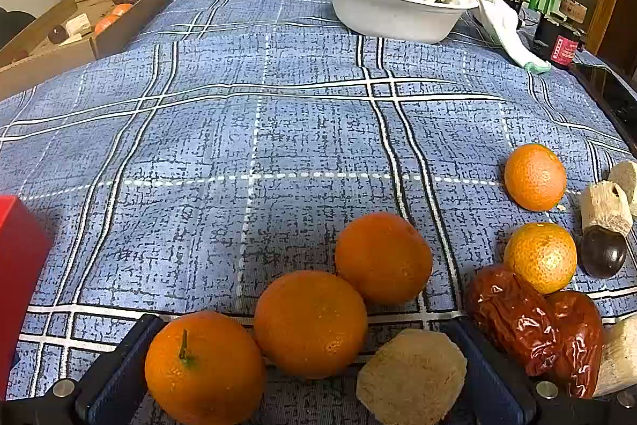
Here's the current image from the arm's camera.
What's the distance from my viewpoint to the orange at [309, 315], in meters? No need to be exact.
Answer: The depth is 0.09 m.
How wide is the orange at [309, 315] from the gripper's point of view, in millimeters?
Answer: About 32 mm.
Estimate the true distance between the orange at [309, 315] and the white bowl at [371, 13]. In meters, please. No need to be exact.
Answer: My estimate is 0.23 m.
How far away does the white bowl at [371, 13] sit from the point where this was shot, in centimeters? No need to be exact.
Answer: 22 cm, roughly.
